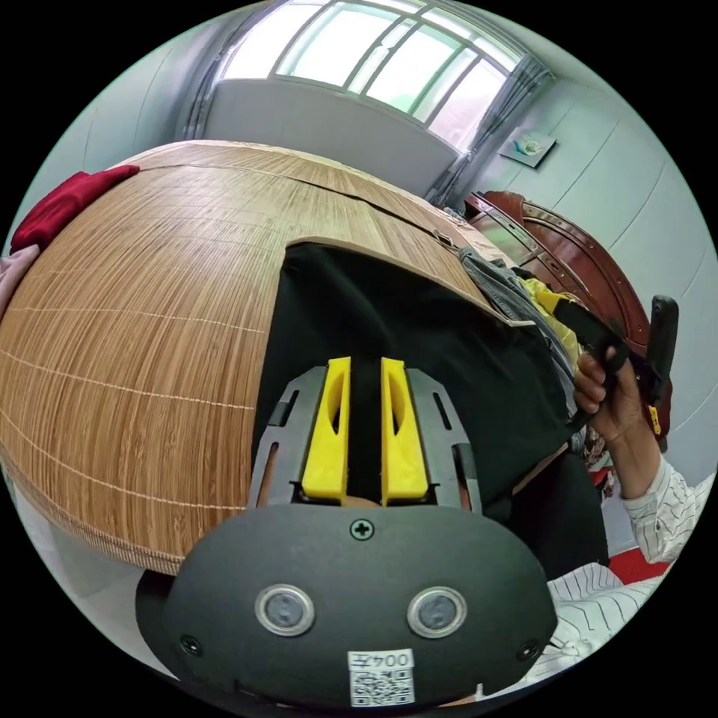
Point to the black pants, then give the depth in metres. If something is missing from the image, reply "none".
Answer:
column 419, row 345, 0.279 m
